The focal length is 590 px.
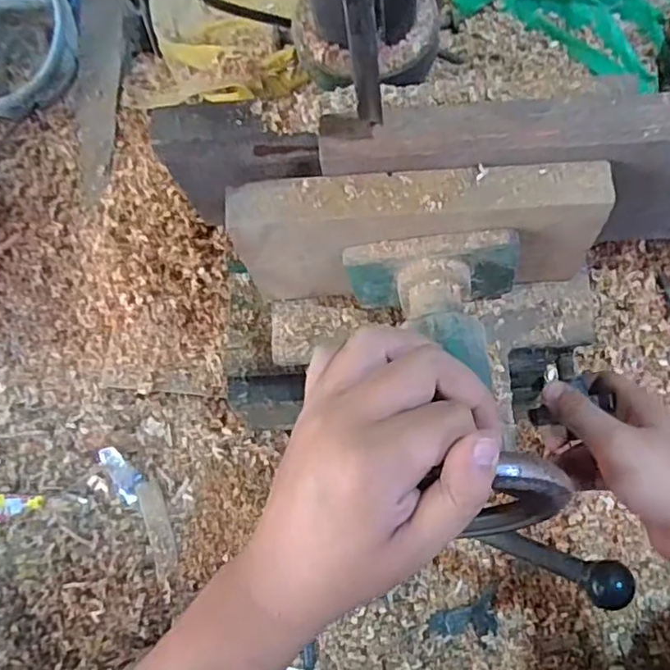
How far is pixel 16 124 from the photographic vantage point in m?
0.742

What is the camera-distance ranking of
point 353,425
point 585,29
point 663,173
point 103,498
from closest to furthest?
point 353,425
point 663,173
point 585,29
point 103,498

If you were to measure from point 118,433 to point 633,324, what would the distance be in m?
0.480

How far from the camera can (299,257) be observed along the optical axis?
368mm

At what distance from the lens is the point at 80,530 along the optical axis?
56.7 cm

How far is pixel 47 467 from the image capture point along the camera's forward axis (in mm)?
591

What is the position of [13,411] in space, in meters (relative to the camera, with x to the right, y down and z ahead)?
(-0.305, 0.079, 0.608)

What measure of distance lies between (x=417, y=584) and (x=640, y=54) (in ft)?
1.676

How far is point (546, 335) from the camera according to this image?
1.261 feet

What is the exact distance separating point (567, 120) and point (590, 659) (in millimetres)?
421

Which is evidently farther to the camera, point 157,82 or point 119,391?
point 157,82

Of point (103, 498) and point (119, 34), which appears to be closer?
point (103, 498)

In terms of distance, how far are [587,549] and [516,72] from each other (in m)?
0.396

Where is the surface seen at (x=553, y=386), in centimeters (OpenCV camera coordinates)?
(14.3, 3.4, 37.1)

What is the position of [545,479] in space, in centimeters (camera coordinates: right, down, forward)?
(9.3, 6.4, 24.6)

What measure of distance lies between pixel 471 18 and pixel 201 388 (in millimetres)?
388

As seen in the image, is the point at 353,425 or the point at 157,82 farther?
the point at 157,82

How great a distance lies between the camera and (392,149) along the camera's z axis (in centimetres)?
32.9

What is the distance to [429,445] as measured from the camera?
0.754ft

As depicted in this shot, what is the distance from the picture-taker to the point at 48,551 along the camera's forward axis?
22.27 inches

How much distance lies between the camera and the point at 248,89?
536 millimetres

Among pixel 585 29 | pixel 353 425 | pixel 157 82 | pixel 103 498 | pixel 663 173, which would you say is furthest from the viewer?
pixel 157 82

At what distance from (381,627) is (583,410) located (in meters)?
0.267
